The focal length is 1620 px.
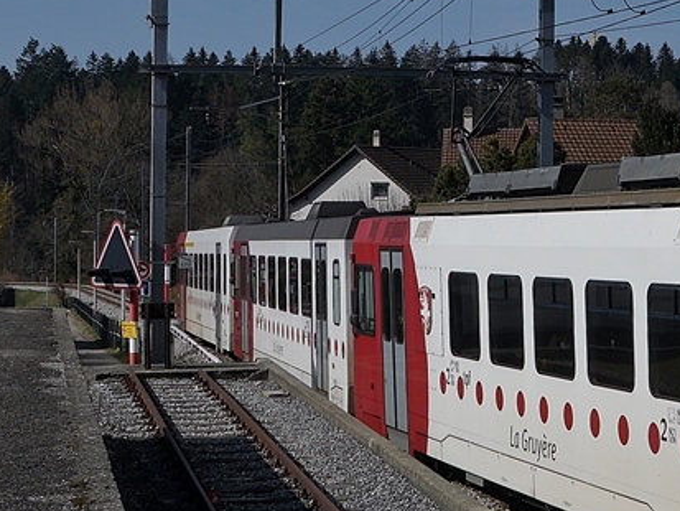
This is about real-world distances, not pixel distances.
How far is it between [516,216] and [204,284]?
2417 cm

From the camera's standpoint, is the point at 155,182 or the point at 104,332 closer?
the point at 155,182

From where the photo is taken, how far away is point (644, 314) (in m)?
10.6

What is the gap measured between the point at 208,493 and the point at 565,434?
446cm

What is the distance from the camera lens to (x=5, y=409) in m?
16.7

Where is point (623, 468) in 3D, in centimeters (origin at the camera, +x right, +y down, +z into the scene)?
(197, 149, 1120)

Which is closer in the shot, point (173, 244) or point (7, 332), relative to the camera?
point (7, 332)

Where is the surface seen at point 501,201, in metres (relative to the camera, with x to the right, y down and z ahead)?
(1.39, -0.46, 13.92)

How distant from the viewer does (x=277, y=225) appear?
26.3m

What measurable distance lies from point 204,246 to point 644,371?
26.4 meters

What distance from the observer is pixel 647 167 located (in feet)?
36.8

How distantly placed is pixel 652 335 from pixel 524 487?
119 inches

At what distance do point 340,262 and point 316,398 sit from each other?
2291 millimetres

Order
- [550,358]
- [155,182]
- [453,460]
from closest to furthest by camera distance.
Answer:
[550,358], [453,460], [155,182]

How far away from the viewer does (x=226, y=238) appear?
32333 millimetres

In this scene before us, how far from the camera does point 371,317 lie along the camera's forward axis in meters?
18.1

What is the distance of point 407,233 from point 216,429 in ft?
16.8

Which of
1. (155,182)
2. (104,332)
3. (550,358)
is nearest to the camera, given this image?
(550,358)

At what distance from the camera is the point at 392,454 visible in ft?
54.9

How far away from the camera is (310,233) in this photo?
74.1 ft

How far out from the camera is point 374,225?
17.7 meters

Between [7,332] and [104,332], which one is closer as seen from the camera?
[7,332]

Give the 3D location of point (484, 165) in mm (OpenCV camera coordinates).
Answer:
(3741, -2312, 41687)
